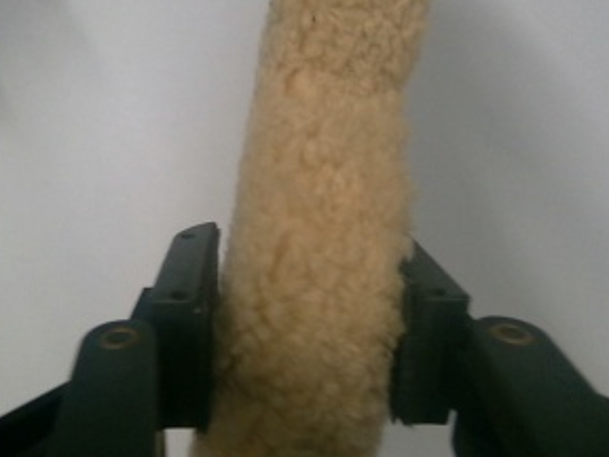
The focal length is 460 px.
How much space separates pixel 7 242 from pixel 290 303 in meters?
0.194

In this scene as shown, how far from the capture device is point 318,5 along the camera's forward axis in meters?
0.089

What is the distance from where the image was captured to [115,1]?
228 mm

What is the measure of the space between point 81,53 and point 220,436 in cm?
21.7

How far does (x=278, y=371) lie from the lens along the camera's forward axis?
0.079 meters

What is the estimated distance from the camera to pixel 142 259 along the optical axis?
7.95 inches

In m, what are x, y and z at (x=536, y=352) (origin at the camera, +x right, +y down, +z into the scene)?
(0.033, 0.018, 0.070)

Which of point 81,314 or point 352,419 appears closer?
point 352,419

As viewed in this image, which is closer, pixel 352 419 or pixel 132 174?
pixel 352 419

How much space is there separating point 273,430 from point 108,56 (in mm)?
211

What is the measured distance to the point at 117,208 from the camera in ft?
0.680

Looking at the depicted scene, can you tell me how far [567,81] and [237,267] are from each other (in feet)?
0.579

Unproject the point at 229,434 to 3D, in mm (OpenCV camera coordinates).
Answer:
(-13, 36, 79)

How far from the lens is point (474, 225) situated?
0.628 ft

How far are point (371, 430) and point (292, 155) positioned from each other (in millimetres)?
51

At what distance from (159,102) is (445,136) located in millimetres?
130

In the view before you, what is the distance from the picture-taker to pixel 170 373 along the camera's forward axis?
0.073m

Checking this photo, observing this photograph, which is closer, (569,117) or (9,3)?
(569,117)

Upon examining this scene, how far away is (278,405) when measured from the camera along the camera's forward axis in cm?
7.9

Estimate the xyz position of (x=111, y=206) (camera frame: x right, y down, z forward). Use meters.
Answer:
(-0.092, -0.011, 0.208)

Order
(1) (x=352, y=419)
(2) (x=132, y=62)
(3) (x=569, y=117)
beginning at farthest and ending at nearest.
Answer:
(2) (x=132, y=62) > (3) (x=569, y=117) > (1) (x=352, y=419)

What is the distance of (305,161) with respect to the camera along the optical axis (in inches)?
3.36

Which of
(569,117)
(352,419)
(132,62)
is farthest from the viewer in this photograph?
(132,62)
